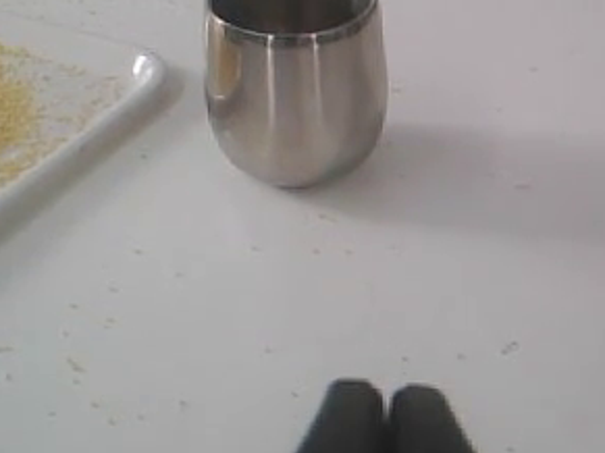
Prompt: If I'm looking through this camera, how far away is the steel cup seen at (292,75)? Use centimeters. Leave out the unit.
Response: 41.9

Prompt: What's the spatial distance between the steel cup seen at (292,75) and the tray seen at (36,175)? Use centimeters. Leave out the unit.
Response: 13.0

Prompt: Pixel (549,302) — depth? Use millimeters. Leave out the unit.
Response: 394

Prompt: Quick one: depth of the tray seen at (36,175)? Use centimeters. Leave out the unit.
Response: 47.0

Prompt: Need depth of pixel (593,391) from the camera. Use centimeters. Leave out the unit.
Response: 35.6

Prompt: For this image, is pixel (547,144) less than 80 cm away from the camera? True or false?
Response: true

